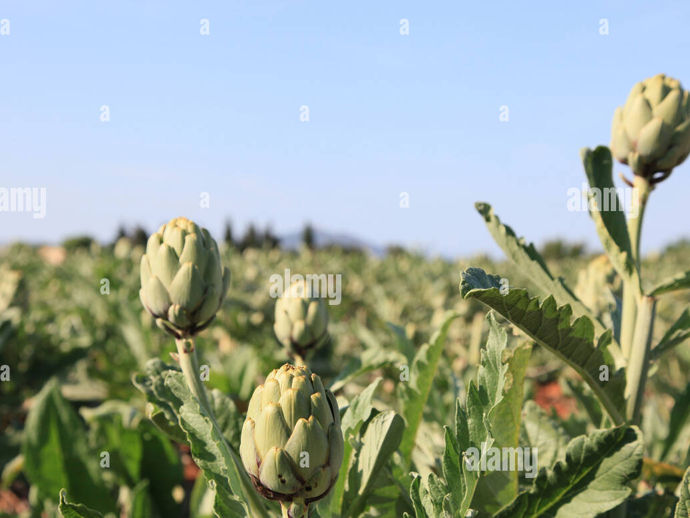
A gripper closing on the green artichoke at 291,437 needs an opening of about 7.0cm.
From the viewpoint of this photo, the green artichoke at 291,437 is 59.3cm away.
